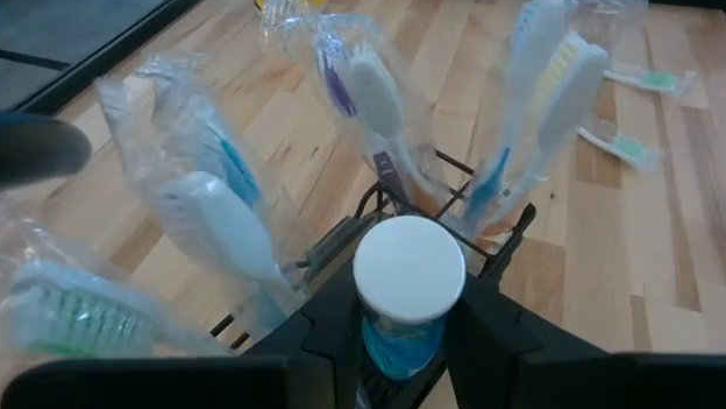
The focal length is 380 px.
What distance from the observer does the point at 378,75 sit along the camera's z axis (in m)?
0.119

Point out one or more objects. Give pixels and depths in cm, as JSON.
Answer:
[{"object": "white cap", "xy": [407, 274], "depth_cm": 8.1}]

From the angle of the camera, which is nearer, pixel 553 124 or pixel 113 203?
pixel 553 124

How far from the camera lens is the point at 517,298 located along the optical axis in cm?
26.1

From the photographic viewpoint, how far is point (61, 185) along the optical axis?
348mm

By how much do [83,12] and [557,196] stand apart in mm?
3278

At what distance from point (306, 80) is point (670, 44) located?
0.440 metres

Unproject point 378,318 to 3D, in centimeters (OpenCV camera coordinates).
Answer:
(0.3, 2.5, 8.2)

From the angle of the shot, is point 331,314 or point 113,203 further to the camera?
point 113,203

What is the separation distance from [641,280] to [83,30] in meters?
3.111

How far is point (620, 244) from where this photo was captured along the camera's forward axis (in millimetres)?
283

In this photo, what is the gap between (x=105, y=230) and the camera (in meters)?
0.315

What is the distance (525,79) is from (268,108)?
1.079ft

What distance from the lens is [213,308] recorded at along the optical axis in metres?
0.267

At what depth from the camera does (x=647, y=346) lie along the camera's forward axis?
236mm

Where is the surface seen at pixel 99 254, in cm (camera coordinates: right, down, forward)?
(-21.1, 4.0, 30.0)

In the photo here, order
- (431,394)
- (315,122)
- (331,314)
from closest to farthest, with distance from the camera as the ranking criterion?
(331,314) < (431,394) < (315,122)

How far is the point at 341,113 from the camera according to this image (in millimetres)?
135
